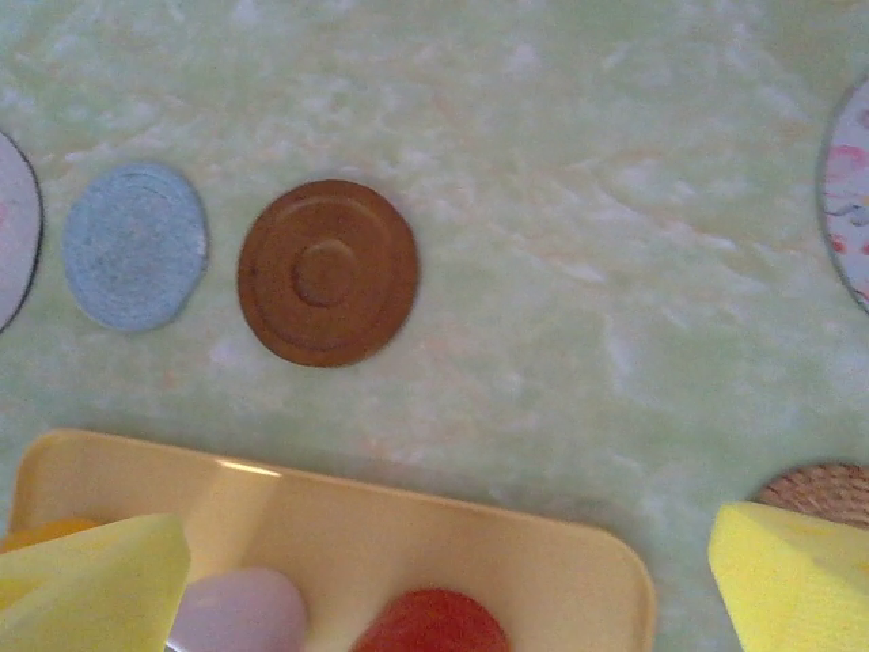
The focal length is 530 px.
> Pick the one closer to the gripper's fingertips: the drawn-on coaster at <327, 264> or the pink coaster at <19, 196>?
the drawn-on coaster
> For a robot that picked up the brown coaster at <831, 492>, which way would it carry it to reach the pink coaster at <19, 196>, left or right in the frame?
left
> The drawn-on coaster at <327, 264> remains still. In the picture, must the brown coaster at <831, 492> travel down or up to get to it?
up
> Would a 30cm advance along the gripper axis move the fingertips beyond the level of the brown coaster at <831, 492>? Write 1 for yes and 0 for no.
1
